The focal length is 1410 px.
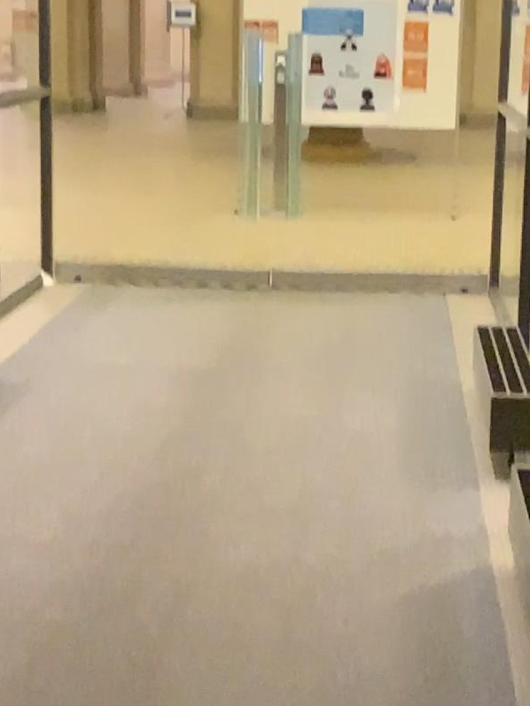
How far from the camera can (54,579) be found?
4.12 metres

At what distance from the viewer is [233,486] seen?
4.86 meters

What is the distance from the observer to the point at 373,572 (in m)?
4.20

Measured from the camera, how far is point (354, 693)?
3.49m
